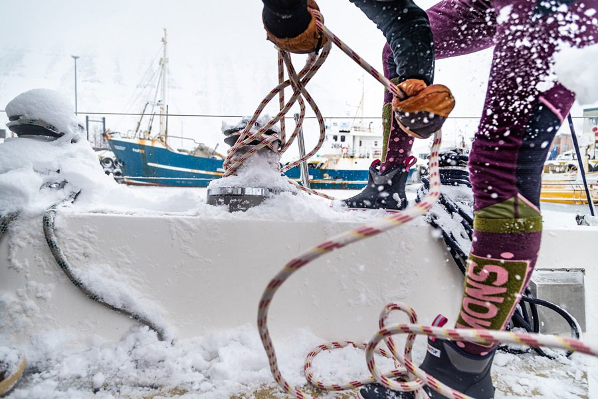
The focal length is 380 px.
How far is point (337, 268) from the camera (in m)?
1.042
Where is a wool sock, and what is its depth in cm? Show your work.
Location: (498, 266)
Edges: (472, 354), (519, 194)
Size in the image = √((519 − 472)² + (354 − 194)²) = 167 px
Real size ≈ 34.1 cm
Depth = focal length × real size ÷ size in the image = 380 × 34.1 ÷ 167 = 77.6 cm
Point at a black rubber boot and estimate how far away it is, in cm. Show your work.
Location: (382, 191)
Edges: (349, 207), (408, 174)
Size in the image = √((408 − 349)² + (207 − 174)²) = 68 px
Real size ≈ 21.1 cm
Depth = focal length × real size ÷ size in the image = 380 × 21.1 ÷ 68 = 117.9 cm
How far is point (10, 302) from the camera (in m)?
0.976
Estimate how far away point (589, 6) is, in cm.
76.2
